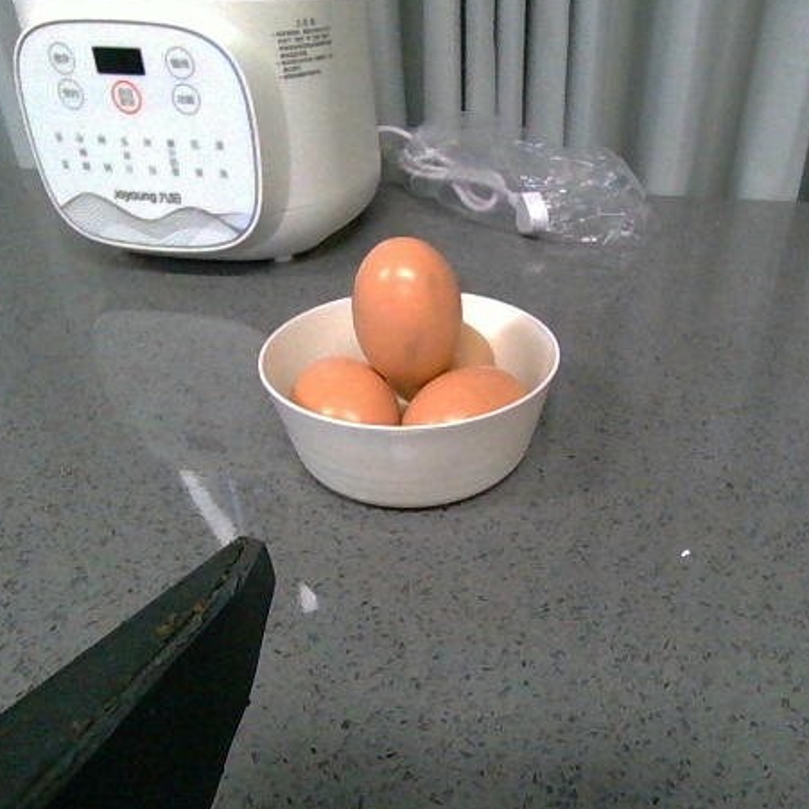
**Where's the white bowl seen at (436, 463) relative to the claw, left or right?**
left

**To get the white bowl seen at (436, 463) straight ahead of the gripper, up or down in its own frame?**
down

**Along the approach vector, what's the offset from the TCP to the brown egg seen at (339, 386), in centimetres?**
16.2

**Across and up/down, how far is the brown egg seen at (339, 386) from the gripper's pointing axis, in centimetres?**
left: 6.6; down: 6.2

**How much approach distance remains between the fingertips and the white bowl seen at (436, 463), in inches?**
5.2

